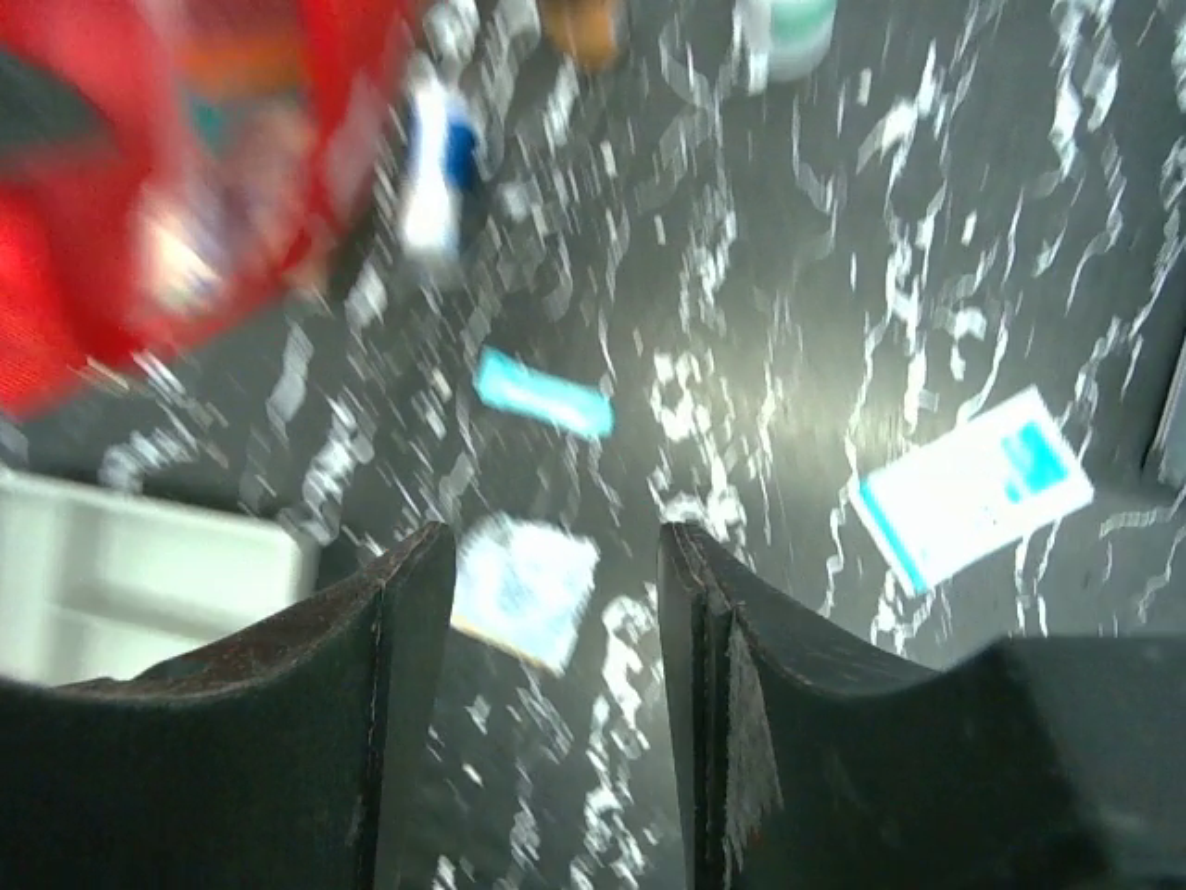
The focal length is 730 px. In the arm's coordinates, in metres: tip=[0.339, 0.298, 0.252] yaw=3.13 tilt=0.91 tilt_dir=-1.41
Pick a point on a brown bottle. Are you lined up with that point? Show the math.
Brown bottle: pixel (586, 28)
Going straight down, the gripper lands at: (665, 490)
Offset right in the image ~ -0.035 m
Offset up in the image ~ 0.229 m
Image right, in the arm's axes = (cos(yaw), sin(yaw)) = (cos(3.13), sin(3.13)) = (-1.000, 0.012)
Image up, in the arm's axes = (-sin(yaw), cos(yaw)) = (-0.012, -1.000)
Move = offset right * image right + offset up * image up = -0.035 * (-1.000, 0.012) + 0.229 * (-0.012, -1.000) = (0.032, -0.229) m
New position = tip + move = (0.339, 0.298) + (0.032, -0.229) = (0.371, 0.069) m
Distance to move = sqrt(0.032**2 + (-0.229)**2) = 0.231 m
Lined up (within 0.02 m)? 0.231 >= 0.02, so no
